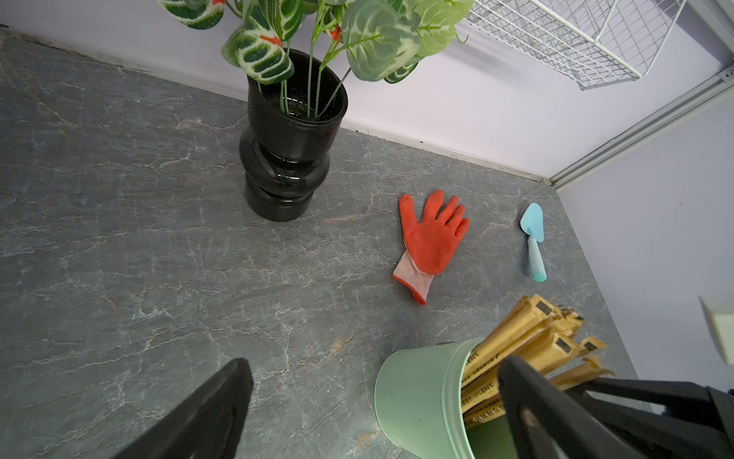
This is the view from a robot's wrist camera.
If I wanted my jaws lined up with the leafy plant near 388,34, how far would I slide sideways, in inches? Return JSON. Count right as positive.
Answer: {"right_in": 0.5}
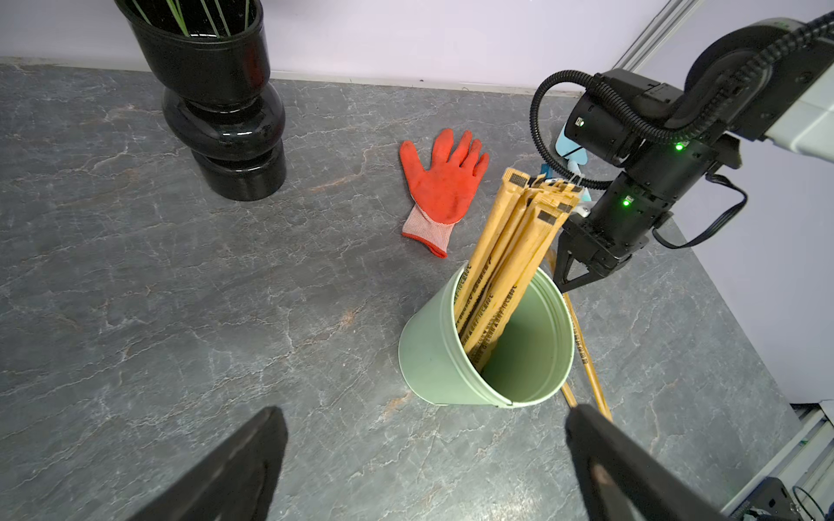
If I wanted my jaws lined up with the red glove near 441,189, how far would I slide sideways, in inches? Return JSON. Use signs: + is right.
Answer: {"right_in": 1.2}
